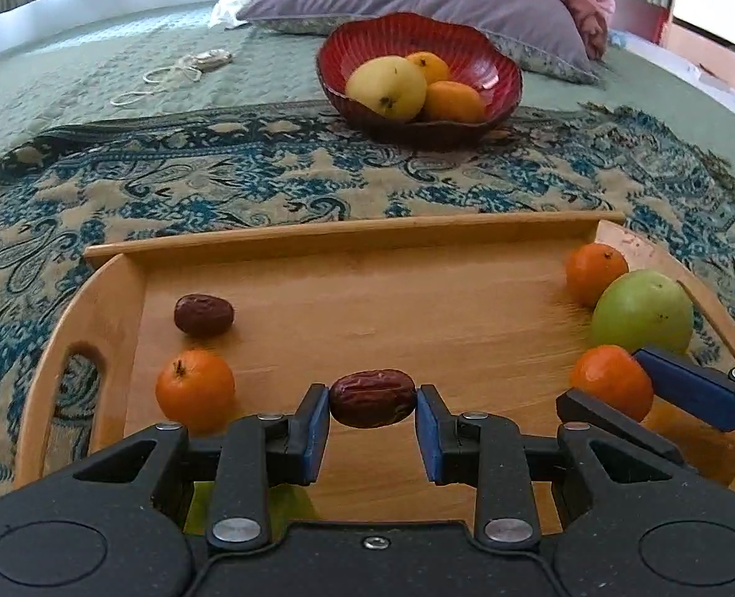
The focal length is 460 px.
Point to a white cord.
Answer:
(173, 76)

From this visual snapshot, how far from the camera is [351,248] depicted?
283 millimetres

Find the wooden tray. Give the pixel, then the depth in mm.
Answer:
(353,232), 277 mm

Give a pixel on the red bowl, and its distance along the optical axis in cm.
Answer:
(419, 38), 48.4 cm

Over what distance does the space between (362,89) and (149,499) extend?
16.08 inches

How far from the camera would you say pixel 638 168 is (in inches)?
16.81

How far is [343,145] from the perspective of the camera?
40.8 cm

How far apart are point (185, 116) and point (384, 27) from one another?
251 mm

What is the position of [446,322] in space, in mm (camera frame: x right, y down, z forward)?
(43, 13, 249)

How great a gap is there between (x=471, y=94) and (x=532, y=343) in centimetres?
29.9

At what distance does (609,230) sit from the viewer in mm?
301

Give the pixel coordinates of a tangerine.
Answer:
[195,391]

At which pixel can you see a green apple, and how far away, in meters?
(642, 313), 0.198 meters

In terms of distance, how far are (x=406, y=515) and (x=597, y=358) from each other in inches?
3.85

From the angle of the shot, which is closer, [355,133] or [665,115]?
[355,133]

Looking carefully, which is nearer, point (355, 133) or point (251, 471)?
point (251, 471)

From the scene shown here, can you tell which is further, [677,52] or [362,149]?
[677,52]

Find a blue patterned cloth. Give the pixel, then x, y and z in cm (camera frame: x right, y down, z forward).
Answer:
(254, 178), at (-9.0, -9.5, 35.2)

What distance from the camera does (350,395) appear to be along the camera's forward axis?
0.14 meters

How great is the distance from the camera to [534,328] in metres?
0.25

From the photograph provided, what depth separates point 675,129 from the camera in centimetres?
57.2

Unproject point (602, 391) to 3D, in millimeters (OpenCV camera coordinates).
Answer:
(88, 36, 156)

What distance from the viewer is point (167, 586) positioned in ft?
0.15
